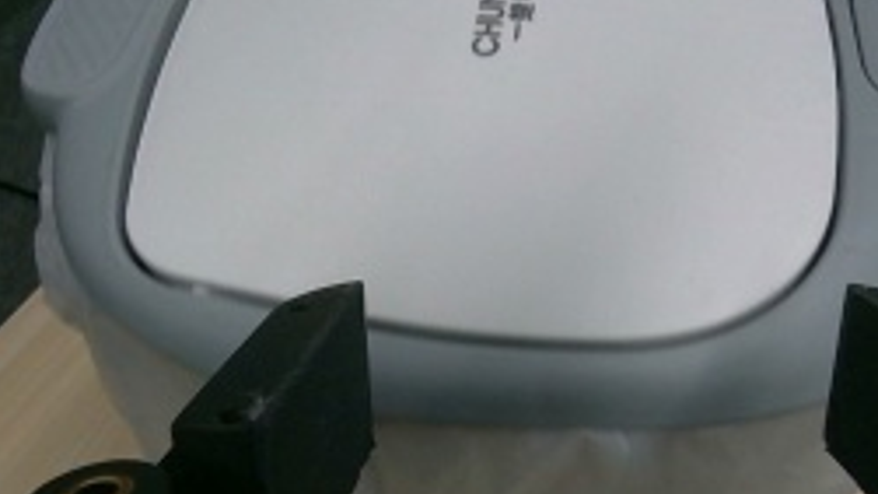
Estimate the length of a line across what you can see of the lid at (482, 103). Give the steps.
Real size ≈ 15.0 cm
Endpoints: (152, 103), (834, 103)
Size in the image = 834 − 152 = 682 px
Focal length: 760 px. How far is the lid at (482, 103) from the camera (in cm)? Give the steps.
Distance = focal length × real size / size in the image = 760 × 15.0 / 682 = 16.7 cm
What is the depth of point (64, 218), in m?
0.155
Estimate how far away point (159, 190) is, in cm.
15.4
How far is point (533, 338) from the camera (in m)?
0.140
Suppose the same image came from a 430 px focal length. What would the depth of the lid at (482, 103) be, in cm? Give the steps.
Distance = focal length × real size / size in the image = 430 × 15.0 / 682 = 9.5 cm
